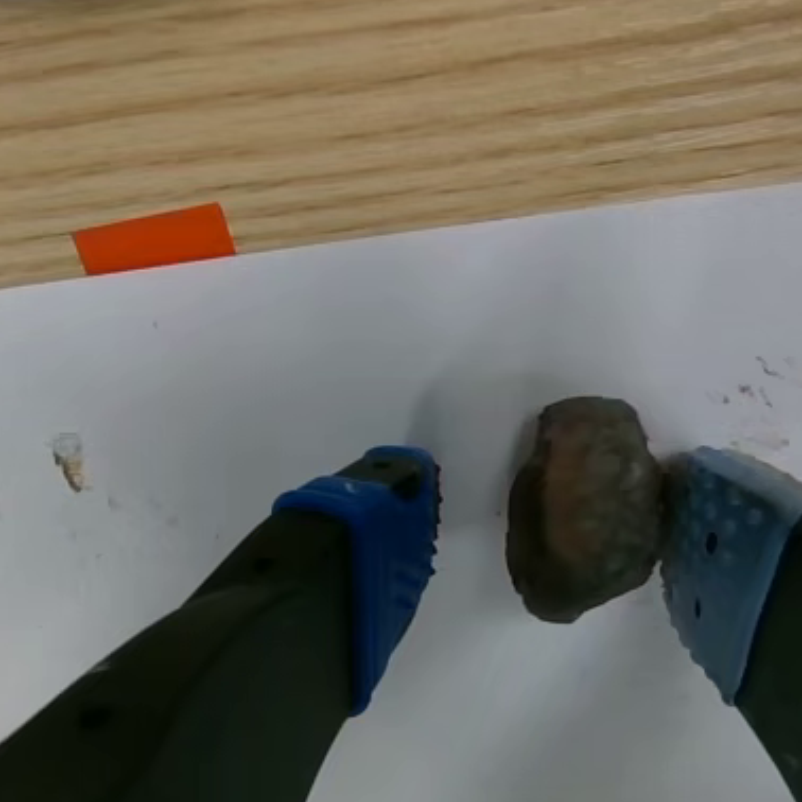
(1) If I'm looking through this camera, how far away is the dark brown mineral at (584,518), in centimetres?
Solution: 11.9 centimetres
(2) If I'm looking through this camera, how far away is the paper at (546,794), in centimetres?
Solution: 14.3 centimetres
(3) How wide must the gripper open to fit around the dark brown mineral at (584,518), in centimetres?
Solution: 2.2 centimetres
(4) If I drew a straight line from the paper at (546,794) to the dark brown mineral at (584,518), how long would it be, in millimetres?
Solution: 54 millimetres
